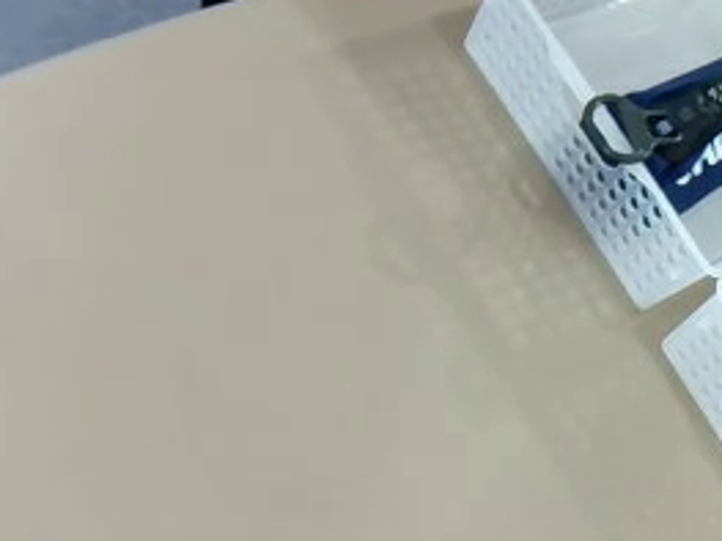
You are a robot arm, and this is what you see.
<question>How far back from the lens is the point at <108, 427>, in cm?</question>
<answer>43.1 centimeters.</answer>
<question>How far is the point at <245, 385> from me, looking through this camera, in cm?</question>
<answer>46.0 centimeters.</answer>
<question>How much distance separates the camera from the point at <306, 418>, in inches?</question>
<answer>18.2 inches.</answer>
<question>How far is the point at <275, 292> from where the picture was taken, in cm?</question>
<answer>48.4 centimeters.</answer>
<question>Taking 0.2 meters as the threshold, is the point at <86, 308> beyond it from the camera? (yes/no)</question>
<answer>Yes.</answer>
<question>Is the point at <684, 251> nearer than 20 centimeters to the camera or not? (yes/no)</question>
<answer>No.</answer>
